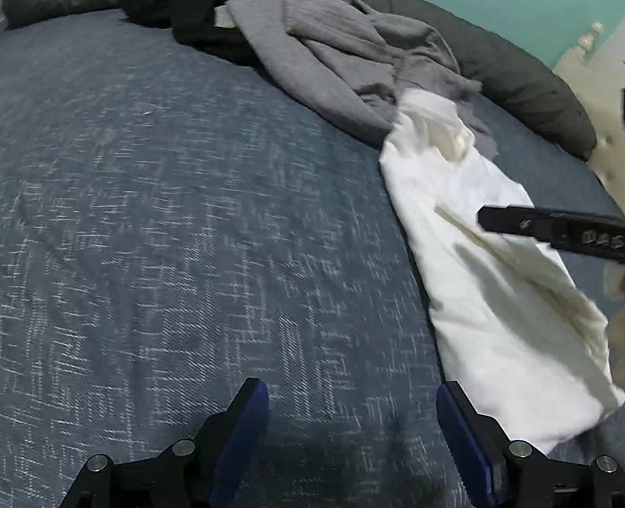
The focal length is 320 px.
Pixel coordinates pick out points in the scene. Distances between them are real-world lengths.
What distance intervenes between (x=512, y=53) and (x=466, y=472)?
0.962 m

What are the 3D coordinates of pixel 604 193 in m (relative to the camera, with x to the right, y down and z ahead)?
(0.859, -0.221, 0.643)

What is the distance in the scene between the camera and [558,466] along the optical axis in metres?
0.051

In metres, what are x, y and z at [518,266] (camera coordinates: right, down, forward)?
(0.168, 0.006, 0.221)

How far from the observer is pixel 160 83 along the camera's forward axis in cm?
25.8

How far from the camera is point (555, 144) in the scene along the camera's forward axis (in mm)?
720

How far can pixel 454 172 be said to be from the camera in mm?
272

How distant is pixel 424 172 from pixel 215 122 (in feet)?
0.598

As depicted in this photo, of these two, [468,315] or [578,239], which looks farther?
[468,315]

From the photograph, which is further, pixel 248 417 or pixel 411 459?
pixel 411 459

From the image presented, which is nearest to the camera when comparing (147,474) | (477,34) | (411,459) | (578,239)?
(147,474)

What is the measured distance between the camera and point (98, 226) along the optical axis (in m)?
0.151

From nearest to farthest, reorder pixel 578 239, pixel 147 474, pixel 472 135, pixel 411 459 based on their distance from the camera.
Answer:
pixel 147 474 < pixel 578 239 < pixel 411 459 < pixel 472 135

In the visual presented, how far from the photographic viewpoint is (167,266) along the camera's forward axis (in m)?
0.153

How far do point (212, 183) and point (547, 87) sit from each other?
3.044 ft

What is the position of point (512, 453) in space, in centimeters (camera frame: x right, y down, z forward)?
(5.2, 5.1, 5.9)

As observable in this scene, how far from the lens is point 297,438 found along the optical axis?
12.9 centimetres

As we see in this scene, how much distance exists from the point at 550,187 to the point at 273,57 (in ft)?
1.763

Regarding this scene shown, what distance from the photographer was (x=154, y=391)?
0.117m

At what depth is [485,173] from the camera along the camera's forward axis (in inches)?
11.45

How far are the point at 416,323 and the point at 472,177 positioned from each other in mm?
178

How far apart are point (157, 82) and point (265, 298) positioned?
0.840 ft

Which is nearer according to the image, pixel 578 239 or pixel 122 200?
pixel 578 239
